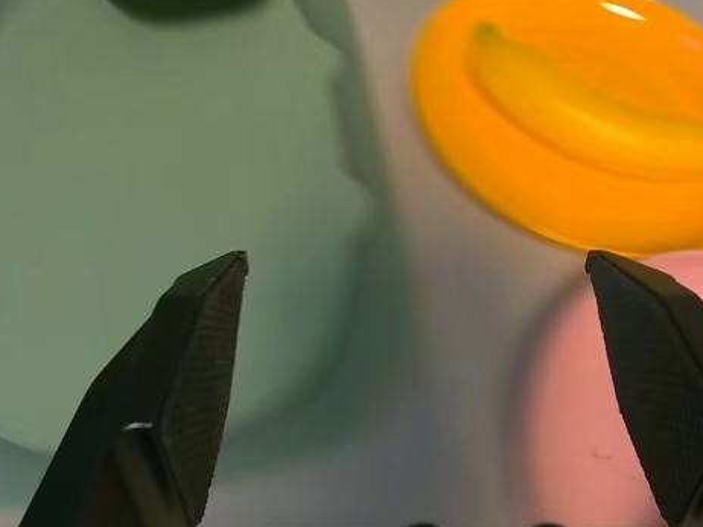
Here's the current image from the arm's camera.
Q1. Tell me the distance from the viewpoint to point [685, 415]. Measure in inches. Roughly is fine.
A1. 3 in.

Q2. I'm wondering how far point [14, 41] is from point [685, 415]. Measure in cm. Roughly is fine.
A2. 36 cm.

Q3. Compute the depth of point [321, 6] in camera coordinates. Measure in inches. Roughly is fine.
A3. 14 in.

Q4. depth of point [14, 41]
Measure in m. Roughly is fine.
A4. 0.32 m.

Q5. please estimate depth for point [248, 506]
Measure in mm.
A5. 220 mm.

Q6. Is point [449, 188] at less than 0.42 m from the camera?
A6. Yes.

